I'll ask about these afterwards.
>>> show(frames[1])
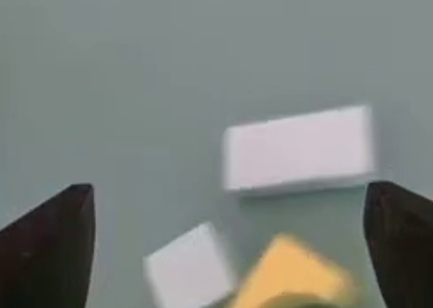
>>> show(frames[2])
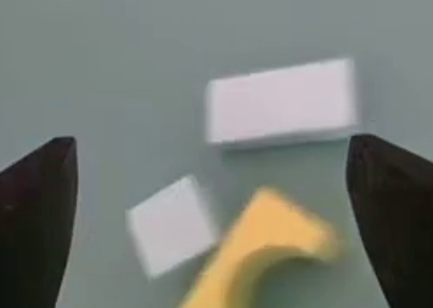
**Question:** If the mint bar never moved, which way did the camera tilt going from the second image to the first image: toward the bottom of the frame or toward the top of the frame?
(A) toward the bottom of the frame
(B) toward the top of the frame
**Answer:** B

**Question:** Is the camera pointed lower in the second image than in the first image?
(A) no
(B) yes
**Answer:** B

